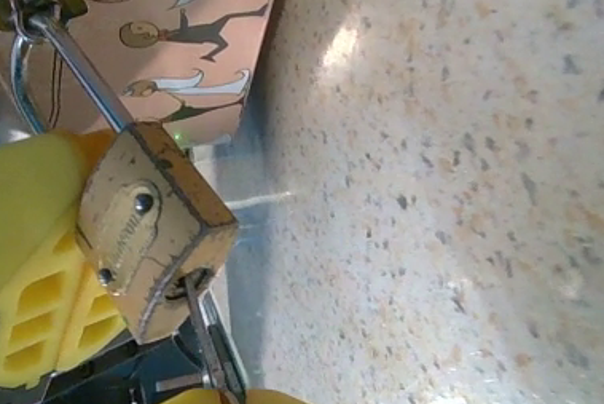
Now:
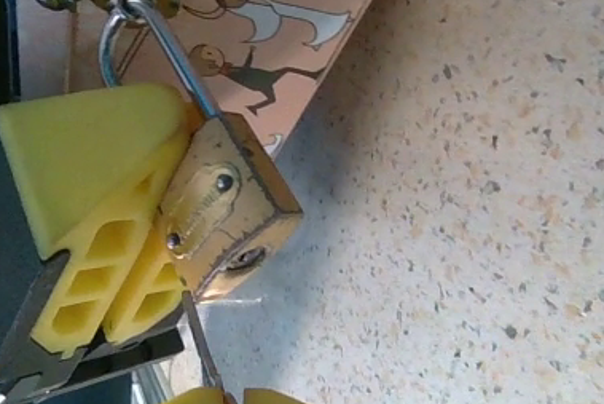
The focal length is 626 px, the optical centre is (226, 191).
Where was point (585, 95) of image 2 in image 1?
out of view
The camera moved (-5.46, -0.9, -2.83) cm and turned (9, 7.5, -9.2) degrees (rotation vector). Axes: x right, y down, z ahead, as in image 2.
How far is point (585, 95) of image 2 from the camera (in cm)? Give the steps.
Match in image 1: out of view, so can't triangulate
Depth ≈ 13.4 cm
